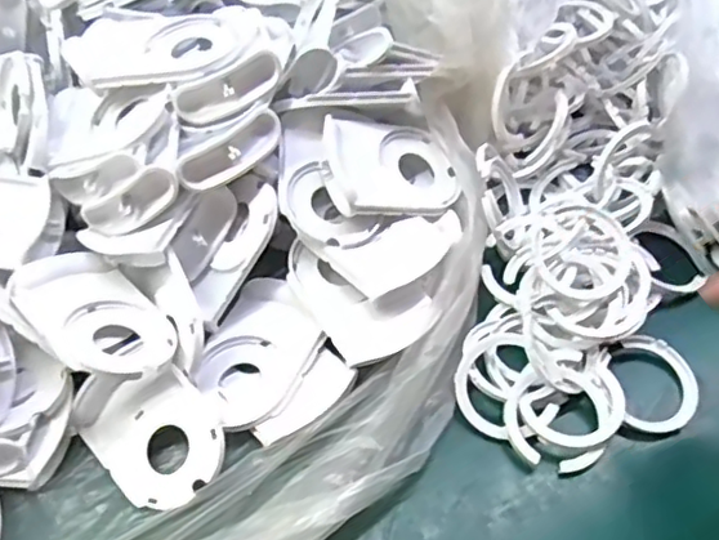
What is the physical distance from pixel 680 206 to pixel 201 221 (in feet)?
0.85

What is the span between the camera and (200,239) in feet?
1.25

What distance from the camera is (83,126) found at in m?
0.40

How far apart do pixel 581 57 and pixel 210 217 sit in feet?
0.84

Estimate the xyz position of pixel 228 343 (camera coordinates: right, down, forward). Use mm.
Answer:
(-69, 39, 379)

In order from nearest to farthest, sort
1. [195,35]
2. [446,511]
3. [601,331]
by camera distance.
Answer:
[446,511] < [601,331] < [195,35]

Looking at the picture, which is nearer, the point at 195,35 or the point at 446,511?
the point at 446,511

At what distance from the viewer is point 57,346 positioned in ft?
1.08

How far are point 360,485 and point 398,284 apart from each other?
4.07 inches

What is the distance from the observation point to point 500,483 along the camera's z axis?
33.8 cm

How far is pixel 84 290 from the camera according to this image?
363 mm

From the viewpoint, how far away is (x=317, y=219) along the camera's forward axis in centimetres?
37.9

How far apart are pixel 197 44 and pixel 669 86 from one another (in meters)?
0.27

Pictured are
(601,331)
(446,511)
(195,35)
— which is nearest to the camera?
(446,511)

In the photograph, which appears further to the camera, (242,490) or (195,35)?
(195,35)

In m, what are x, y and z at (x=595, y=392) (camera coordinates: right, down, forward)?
(0.116, 0.060, 0.350)

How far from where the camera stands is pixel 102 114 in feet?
1.30

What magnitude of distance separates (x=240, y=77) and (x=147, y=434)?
0.19 meters

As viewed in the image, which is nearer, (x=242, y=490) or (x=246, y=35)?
(x=242, y=490)

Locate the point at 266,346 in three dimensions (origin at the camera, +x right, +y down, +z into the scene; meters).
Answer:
(-0.049, 0.040, 0.374)

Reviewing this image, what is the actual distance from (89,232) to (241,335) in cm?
9.7

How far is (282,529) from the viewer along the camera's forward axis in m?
0.30

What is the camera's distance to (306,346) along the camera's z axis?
36.7 cm
